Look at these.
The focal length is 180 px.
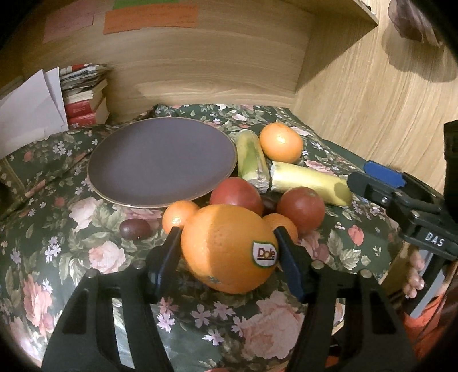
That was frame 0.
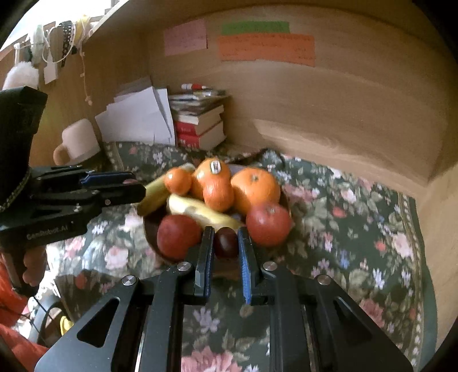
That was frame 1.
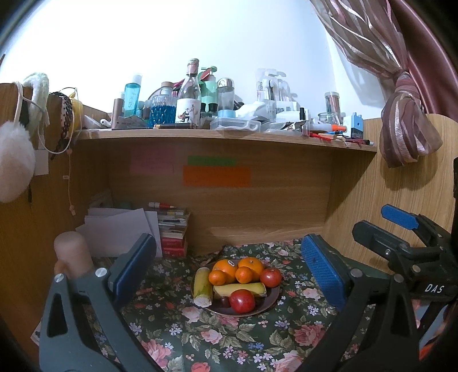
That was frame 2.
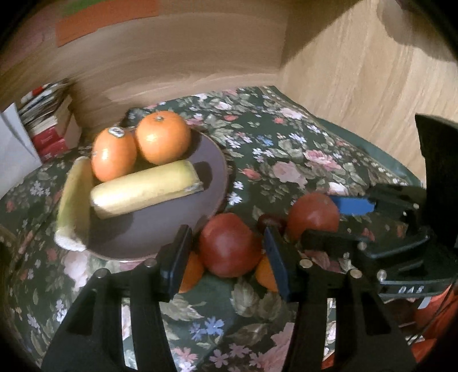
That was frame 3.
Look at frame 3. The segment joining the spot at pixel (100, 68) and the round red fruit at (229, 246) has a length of 37 centimetres.
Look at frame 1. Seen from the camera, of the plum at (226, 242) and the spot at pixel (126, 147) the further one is the spot at pixel (126, 147).
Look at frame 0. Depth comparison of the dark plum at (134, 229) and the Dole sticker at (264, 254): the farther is the dark plum.
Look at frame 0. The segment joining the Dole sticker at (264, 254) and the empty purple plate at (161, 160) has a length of 18 centimetres.
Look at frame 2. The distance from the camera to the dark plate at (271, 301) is 29 centimetres.
